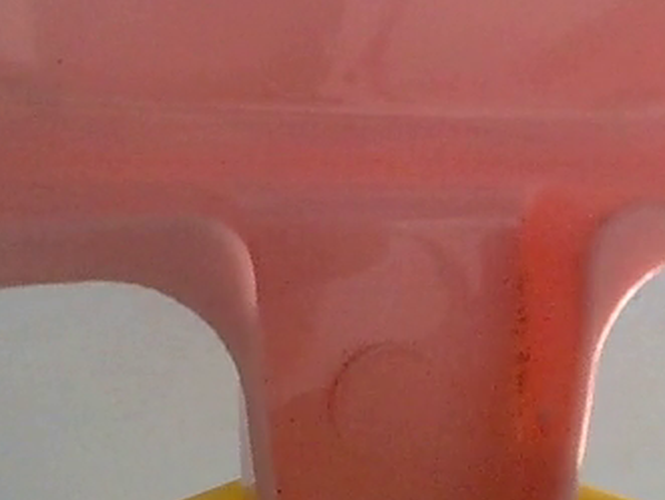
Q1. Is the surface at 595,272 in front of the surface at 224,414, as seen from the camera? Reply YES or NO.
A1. YES

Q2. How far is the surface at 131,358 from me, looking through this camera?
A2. 20.2 cm

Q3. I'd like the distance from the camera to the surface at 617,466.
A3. 22.5 cm

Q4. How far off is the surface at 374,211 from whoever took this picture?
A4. 4.5 cm

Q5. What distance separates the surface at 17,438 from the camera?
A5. 20.5 cm

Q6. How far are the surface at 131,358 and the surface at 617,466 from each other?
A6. 13.9 cm

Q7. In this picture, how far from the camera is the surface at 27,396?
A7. 20.2 cm

